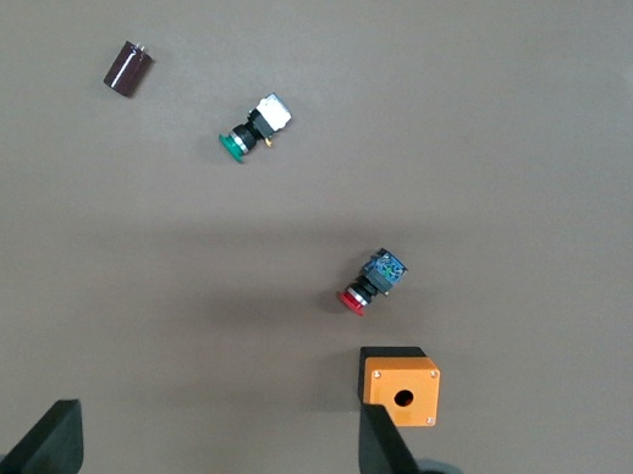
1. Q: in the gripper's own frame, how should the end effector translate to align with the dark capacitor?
left by 11.6 cm, up by 20.8 cm
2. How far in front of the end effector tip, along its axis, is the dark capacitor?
approximately 36.2 cm
